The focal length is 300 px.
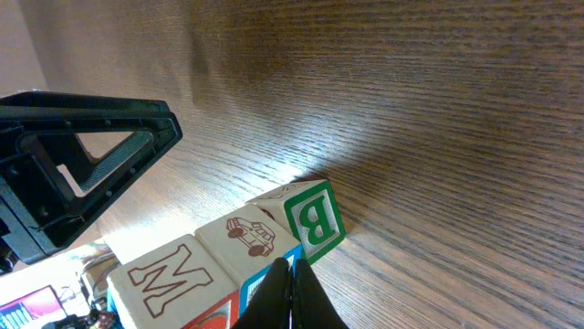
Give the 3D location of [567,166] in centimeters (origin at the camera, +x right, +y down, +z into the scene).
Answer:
(7.2, 0.1, 7.6)

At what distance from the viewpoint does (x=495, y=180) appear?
8.9 cm

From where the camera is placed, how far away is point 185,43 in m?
0.191

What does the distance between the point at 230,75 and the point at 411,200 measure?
11.6 centimetres

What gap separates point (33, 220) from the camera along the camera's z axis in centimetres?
12.4

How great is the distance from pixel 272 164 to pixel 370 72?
7.7cm

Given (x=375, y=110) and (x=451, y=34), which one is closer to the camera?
(x=451, y=34)

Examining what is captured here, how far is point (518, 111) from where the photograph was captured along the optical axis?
0.261 ft

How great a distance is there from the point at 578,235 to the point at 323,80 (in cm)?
9.3

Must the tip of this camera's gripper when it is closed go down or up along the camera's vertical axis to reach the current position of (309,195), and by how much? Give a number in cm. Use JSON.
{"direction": "up", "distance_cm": 2.1}

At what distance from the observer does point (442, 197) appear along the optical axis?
0.334 feet

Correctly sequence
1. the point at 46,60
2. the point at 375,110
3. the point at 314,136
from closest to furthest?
the point at 375,110 < the point at 314,136 < the point at 46,60

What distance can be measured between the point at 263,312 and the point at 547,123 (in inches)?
3.33

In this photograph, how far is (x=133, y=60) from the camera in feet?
0.863

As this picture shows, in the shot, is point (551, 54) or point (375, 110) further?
point (375, 110)

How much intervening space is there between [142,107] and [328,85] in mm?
95

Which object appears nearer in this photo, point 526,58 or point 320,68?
point 526,58

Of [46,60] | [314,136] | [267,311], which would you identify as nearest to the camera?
[267,311]

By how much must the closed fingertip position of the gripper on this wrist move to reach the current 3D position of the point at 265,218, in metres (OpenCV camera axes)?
(-0.010, -0.012, 0.026)

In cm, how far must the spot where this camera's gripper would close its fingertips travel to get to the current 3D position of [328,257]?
6.4

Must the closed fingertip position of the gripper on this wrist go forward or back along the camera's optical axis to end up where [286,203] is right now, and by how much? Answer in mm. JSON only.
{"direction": "forward", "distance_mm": 24}

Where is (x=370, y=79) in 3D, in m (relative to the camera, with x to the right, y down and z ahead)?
(0.030, -0.031, 0.107)

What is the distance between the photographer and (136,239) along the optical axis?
0.482m

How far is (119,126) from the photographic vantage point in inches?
5.81

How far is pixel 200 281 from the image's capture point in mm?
95

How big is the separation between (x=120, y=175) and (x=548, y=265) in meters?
0.175

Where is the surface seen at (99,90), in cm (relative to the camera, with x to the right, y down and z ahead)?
(-24.1, -9.2, 37.3)
